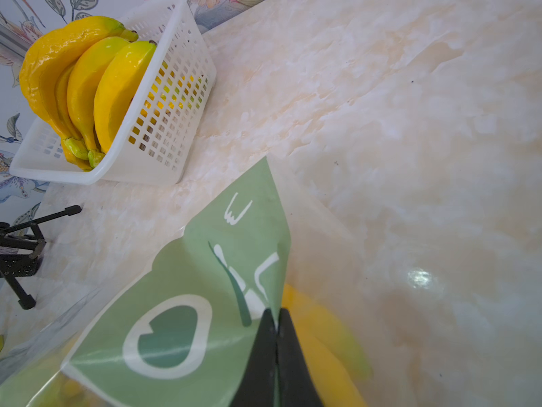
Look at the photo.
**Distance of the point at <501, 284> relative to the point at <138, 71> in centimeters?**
36.8 cm.

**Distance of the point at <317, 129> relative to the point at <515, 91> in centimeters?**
15.4 cm.

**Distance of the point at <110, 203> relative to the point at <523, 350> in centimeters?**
50.5 cm.

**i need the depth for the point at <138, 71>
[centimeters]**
26.0 cm.

